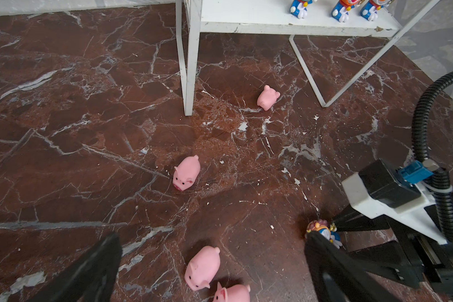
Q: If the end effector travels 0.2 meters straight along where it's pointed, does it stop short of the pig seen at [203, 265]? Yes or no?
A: no
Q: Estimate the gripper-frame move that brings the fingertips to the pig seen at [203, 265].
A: left by 0.009 meters; down by 0.138 meters; forward by 0.071 meters
